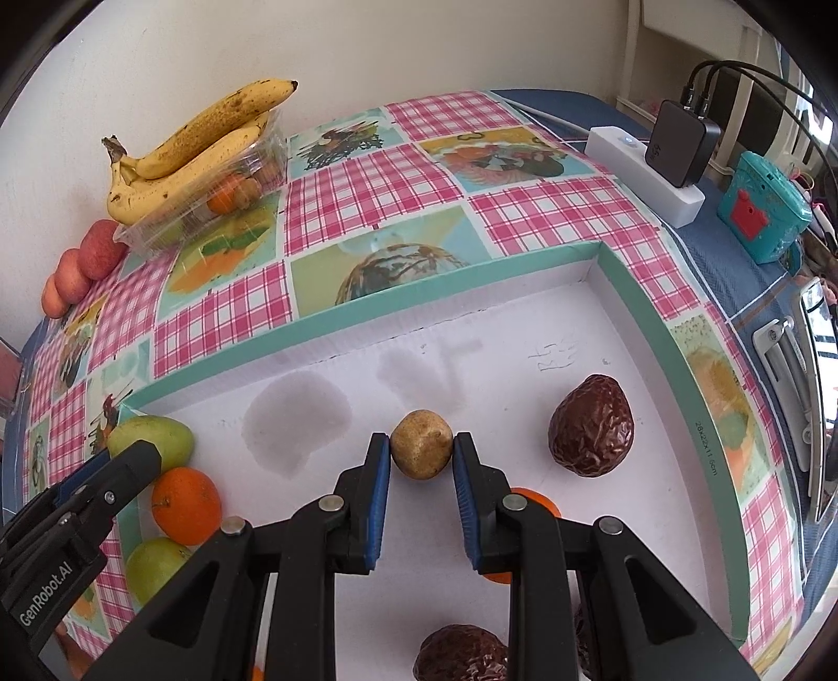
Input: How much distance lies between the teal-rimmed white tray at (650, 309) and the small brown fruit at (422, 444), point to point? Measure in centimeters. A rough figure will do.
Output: 12 cm
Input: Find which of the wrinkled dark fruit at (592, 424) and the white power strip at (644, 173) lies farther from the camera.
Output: The white power strip
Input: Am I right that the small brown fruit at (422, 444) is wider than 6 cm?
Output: Nope
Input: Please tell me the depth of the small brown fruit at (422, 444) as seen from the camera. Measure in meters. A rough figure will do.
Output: 0.11 m
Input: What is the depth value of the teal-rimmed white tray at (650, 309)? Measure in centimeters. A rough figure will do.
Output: 12 cm
